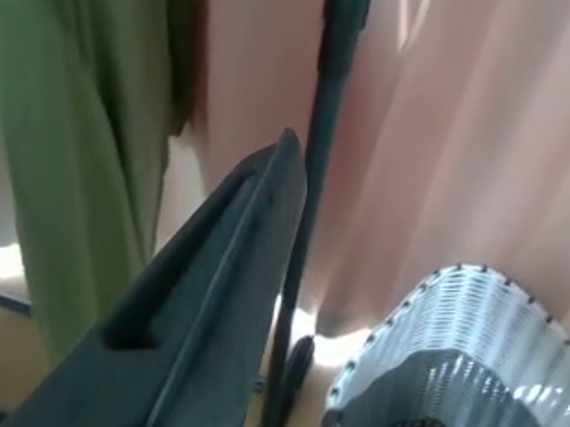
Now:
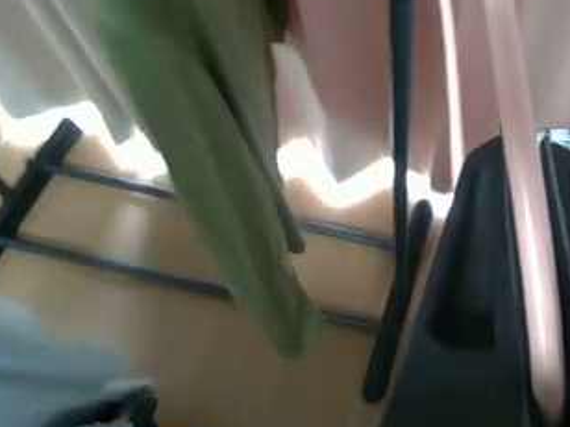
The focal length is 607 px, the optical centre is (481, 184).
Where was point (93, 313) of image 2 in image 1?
out of view
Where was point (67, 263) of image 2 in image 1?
out of view
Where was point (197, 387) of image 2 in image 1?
out of view
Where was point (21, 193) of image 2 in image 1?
out of view
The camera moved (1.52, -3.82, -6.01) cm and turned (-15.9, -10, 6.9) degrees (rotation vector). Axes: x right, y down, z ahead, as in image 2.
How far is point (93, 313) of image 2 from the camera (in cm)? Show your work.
Same point in image 1: out of view, so can't triangulate
Depth ≈ 104.5 cm
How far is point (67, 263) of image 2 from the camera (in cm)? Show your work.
Same point in image 1: out of view, so can't triangulate
Depth ≈ 107.5 cm
